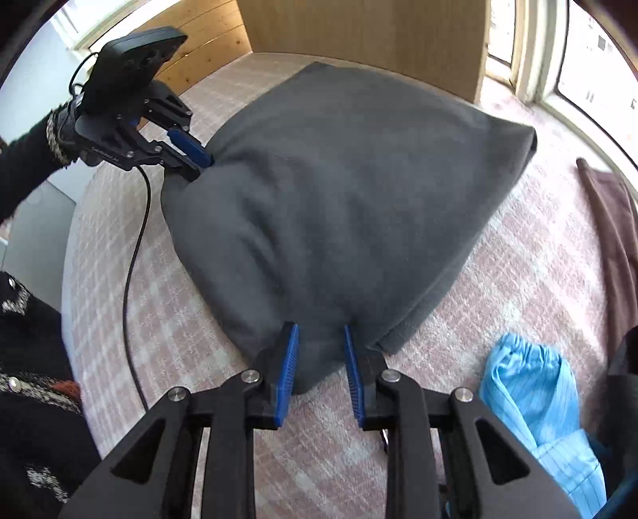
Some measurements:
Locate the folded dark grey garment with one point.
339,191

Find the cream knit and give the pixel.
not in frame

